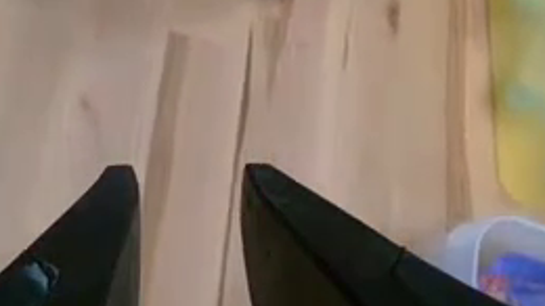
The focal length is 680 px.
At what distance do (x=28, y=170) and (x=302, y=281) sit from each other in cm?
24.3

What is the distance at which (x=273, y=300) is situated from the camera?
95mm

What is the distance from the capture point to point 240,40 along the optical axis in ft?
1.17

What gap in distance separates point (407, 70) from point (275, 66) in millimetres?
80

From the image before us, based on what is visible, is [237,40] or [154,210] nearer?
[154,210]

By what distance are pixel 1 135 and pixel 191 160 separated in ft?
0.30

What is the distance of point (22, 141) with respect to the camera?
0.983 feet

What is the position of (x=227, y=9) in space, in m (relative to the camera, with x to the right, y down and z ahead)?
(-0.024, -0.075, 0.355)

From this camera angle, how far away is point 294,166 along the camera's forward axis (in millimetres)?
357

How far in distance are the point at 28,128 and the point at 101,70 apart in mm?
46

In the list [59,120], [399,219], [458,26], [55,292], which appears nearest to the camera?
[55,292]

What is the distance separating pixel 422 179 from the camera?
15.26 inches

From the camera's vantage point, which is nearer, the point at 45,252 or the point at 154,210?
the point at 45,252

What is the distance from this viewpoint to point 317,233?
0.278 ft

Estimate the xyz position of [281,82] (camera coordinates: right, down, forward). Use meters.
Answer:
(0.004, -0.037, 0.362)

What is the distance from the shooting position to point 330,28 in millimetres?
379

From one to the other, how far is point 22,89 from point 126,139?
0.181 feet

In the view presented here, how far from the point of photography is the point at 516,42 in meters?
0.40

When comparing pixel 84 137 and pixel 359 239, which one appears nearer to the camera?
pixel 359 239

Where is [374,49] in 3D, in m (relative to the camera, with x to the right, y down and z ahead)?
(0.054, -0.058, 0.389)

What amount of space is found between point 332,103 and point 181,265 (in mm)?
118

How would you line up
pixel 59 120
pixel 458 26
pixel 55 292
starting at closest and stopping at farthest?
pixel 55 292, pixel 59 120, pixel 458 26

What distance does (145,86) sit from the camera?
329 mm
